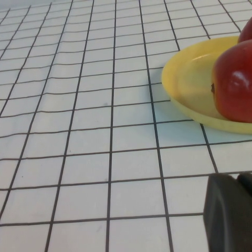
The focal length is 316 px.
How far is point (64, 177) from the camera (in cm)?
30.4
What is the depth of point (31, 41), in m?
0.576
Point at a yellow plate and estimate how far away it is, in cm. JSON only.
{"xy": [185, 84], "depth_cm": 38.9}
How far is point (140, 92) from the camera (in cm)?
39.6
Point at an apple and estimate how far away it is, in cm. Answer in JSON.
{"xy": [248, 81], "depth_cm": 27.0}
